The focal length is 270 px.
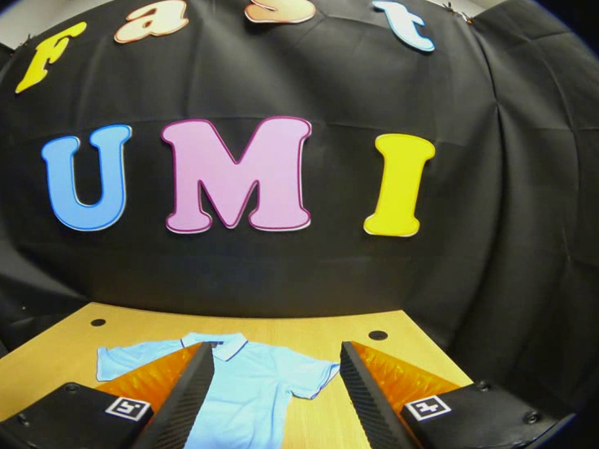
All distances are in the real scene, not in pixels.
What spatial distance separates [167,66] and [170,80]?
0.054 meters

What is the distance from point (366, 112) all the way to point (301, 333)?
0.683 metres

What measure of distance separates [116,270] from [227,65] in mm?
729

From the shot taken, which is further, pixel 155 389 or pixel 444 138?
pixel 444 138

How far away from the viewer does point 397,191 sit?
65.2 cm

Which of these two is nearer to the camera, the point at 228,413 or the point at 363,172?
the point at 228,413

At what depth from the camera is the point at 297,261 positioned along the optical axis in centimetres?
67.7

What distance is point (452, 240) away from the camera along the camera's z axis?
70.9 cm

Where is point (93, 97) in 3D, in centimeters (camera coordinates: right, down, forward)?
(-57.3, -42.1, 47.9)

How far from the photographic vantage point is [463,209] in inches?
27.05

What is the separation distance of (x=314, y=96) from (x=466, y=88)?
0.523 meters

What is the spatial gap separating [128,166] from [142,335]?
0.522 m

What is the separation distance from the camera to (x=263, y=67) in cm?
53.6

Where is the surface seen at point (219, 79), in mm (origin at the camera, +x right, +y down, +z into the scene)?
(-186, -410, 529)

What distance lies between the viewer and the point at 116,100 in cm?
49.5

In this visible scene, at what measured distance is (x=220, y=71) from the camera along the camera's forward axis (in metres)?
0.524

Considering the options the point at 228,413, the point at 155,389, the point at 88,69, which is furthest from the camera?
the point at 88,69

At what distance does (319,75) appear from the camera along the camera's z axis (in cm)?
55.6

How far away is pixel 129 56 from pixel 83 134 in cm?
28.9

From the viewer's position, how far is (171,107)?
0.529 metres

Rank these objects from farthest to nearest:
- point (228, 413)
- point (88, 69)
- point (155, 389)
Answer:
point (88, 69), point (228, 413), point (155, 389)

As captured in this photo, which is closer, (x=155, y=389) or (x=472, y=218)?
(x=155, y=389)

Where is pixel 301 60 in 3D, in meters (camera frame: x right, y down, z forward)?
(0.015, -0.471, 0.540)
